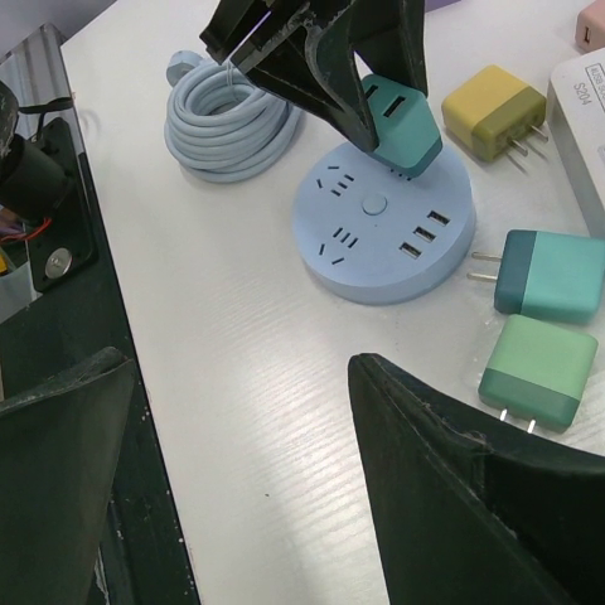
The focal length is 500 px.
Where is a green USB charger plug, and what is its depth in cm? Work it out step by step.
Location: (540, 366)
Edge pixels: (522, 417), (551, 326)
Size in the image = √((551 - 522)² + (417 - 326)²) = 96 px
Actual size ≈ 4.6 cm
Distance from the camera = focal length × actual size / size in the image = 500 × 4.6 / 96 = 24.0 cm
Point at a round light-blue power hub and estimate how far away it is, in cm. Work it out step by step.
Location: (382, 236)
Edge pixels: (294, 223), (474, 225)
Size in the image = √((474 - 294)² + (225 - 223)²) = 180 px
Actual size ≈ 10.5 cm
Distance from the camera = focal length × actual size / size in the image = 500 × 10.5 / 180 = 29.2 cm
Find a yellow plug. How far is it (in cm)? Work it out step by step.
Location: (494, 110)
Edge pixels: (470, 80), (527, 153)
Size in the image = √((527 - 470)² + (153 - 80)²) = 93 px
Actual size ≈ 5.6 cm
Distance from the camera = focal length × actual size / size in the image = 500 × 5.6 / 93 = 30.1 cm
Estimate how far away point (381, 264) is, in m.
0.281
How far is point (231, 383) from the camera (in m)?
0.330
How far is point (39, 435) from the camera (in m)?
0.086
